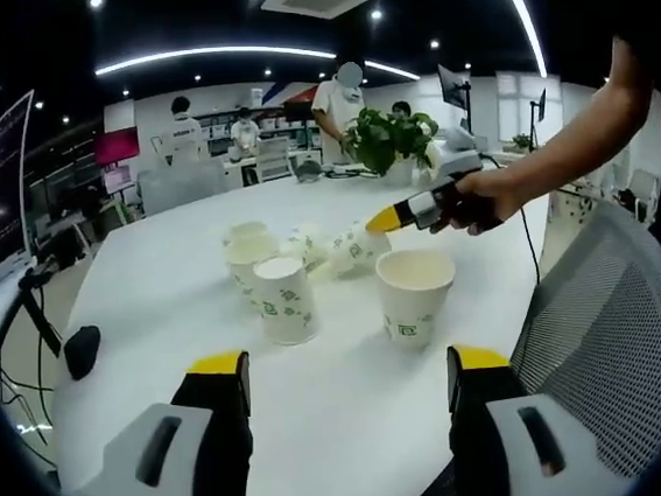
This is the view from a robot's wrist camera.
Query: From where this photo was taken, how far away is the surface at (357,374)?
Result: ~0.217 m
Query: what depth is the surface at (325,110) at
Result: ~1.592 m
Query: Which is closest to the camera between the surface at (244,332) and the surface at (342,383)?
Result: the surface at (342,383)
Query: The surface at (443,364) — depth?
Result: ~0.208 m
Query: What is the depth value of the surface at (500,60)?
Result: ~3.064 m
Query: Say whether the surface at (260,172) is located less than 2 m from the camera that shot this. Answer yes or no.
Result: no
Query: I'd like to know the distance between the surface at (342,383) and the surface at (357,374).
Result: ~0.018 m
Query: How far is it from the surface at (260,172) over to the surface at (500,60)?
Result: ~5.335 m
